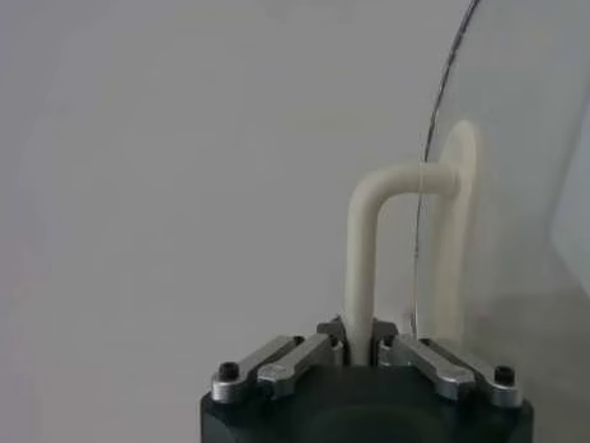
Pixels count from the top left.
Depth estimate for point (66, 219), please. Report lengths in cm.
59.6 cm
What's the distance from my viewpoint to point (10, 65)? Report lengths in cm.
52.5 cm
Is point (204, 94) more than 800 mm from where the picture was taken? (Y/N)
N
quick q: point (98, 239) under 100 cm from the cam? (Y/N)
Y
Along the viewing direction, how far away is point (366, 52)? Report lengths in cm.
47.9 cm
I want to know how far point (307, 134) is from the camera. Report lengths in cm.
54.1 cm
